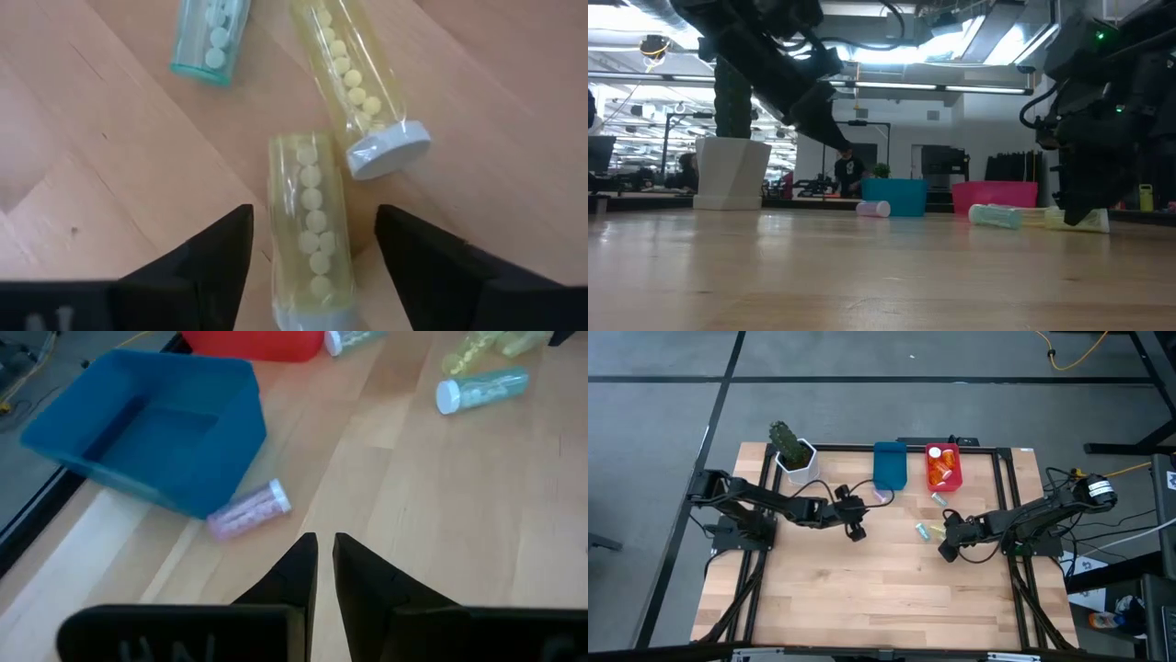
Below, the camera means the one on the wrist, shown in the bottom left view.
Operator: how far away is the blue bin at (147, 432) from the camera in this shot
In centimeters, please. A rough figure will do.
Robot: approx. 32 cm
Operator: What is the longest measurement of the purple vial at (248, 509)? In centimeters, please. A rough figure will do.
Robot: approx. 6 cm
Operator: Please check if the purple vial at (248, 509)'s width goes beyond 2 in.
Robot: nope
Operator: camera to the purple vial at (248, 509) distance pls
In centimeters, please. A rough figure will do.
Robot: approx. 22 cm
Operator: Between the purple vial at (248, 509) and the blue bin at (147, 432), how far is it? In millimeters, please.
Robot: approx. 179 mm
